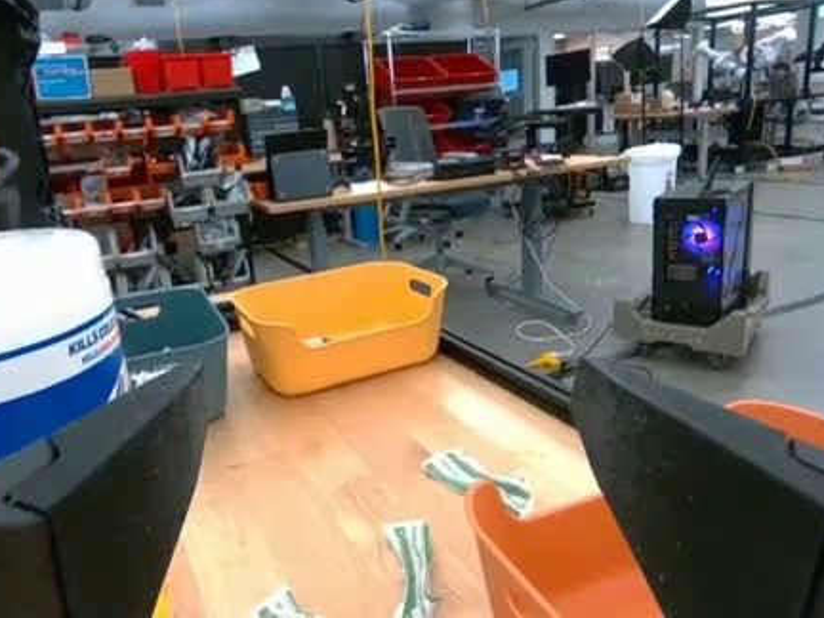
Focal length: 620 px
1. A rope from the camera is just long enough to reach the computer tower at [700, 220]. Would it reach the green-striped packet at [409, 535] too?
yes
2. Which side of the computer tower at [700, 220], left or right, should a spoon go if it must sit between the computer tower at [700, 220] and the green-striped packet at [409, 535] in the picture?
left
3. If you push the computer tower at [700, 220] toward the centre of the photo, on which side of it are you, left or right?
right
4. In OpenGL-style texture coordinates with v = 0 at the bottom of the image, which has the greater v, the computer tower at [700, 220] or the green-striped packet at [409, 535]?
the computer tower
